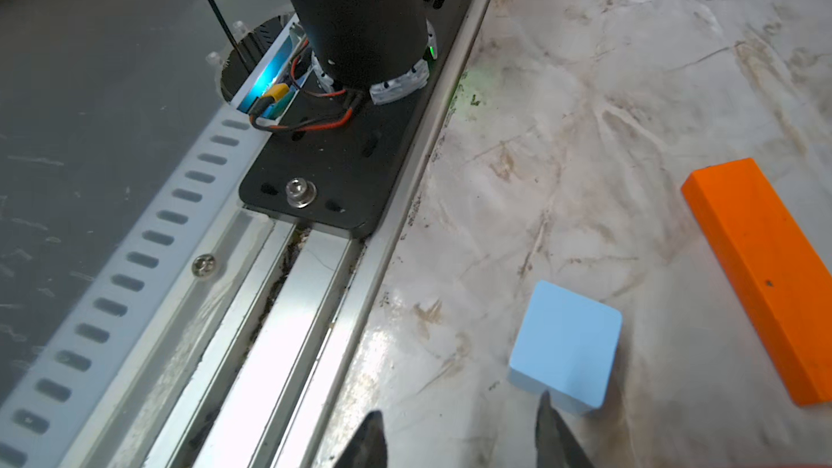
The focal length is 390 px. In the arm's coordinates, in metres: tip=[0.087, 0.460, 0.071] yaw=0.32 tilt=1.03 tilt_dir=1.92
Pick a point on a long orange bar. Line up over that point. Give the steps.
Long orange bar: pixel (783, 280)
Going straight down, the gripper lands at: (471, 444)
Offset right in the image ≈ 0.118 m
Offset up in the image ≈ 0.050 m
Image right, in the arm's axes = (cos(yaw), sin(yaw)) = (cos(0.32), sin(0.32)) = (0.949, 0.315)
Image up, in the arm's axes = (-sin(yaw), cos(yaw)) = (-0.315, 0.949)
Move = offset right · image right + offset up · image up = 0.118 · (0.949, 0.315) + 0.050 · (-0.315, 0.949) = (0.096, 0.085) m
Target = tip + move = (0.087, 0.460) + (0.096, 0.085) = (0.183, 0.545) m
Distance to move = √(0.096² + 0.085²) = 0.128 m
Lined up before moving (within 0.02 m)? 0.128 ≥ 0.02, so no
